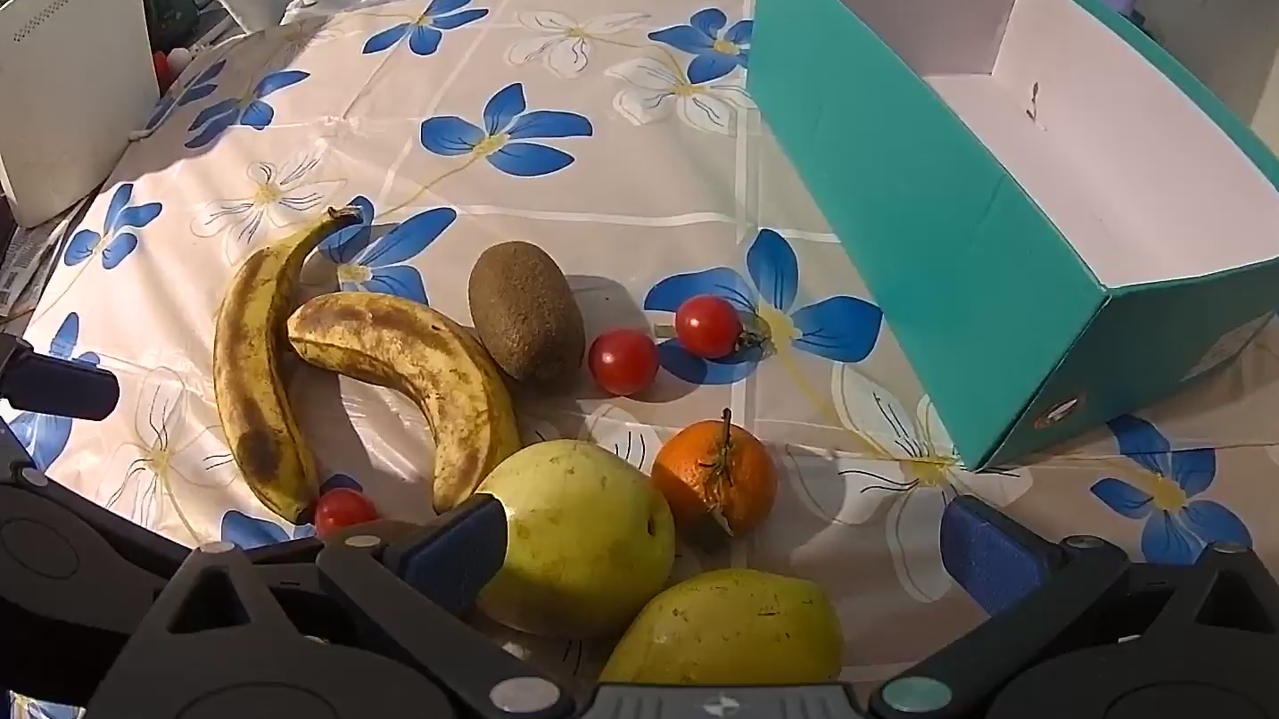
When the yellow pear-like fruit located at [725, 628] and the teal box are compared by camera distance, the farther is the teal box.
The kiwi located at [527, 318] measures 0.041 m across.
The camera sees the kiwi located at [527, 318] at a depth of 0.242 m.
